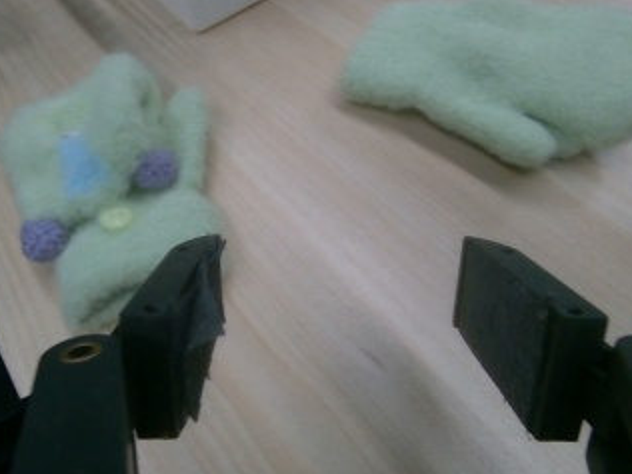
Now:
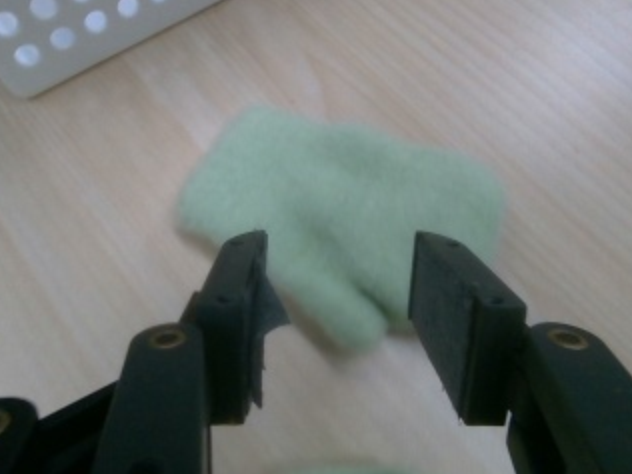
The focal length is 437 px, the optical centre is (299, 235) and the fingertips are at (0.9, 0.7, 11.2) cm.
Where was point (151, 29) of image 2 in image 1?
out of view
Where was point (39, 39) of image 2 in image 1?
out of view
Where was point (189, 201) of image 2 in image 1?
[353, 66]
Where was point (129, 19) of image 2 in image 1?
out of view
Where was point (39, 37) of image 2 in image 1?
out of view
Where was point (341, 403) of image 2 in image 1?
[517, 225]
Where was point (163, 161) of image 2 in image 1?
[316, 61]
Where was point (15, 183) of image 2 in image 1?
[193, 87]
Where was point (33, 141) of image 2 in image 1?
[205, 59]
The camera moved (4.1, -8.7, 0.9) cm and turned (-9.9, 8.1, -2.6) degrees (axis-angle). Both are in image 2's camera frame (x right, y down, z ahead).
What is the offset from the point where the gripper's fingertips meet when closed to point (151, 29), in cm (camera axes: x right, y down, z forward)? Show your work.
Match in image 1: out of view, so can't triangulate
Depth ≈ 19.7 cm
Right of the camera = (x - centre x) * depth / focal length = (151 - 299) * 19.7 / 437 = -6.7 cm
Down from the camera = (y - centre y) * depth / focal length = (29 - 235) * 19.7 / 437 = -9.3 cm
From the fingertips = (right, down, depth) - fingertips = (-6.7, -9.3, 19.7) - (0.9, 0.7, 11.2) = (-7.6, -10.0, 8.5) cm
Is that point where the fingertips would close? no
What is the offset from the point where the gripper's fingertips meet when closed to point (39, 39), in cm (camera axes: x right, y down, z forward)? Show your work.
Match in image 1: out of view, so can't triangulate
Depth ≈ 16.6 cm
Right of the camera ≈ -10.0 cm
Down from the camera ≈ -7.6 cm
From the fingertips = (right, down, depth) - fingertips = (-10.0, -7.6, 16.6) - (0.9, 0.7, 11.2) = (-10.9, -8.3, 5.4) cm
Is that point where the fingertips would close? no
